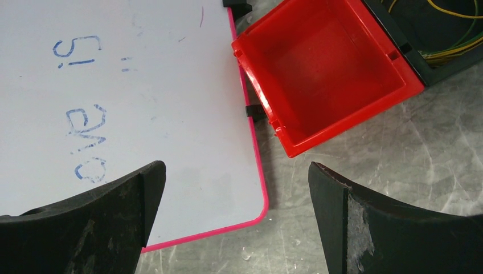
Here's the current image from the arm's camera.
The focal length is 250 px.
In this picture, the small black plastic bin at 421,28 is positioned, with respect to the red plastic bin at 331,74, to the right.
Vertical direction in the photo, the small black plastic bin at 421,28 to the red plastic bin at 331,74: down.
